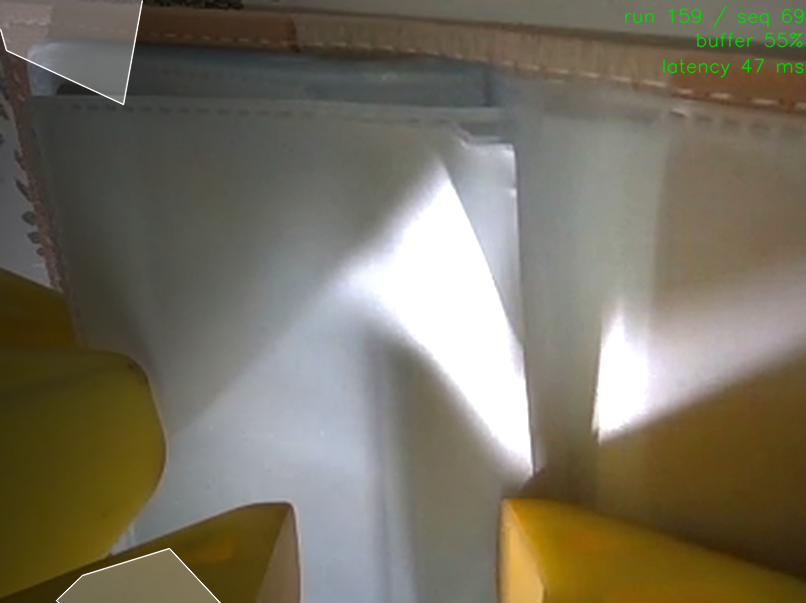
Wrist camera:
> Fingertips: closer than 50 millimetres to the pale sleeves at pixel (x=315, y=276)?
Yes.
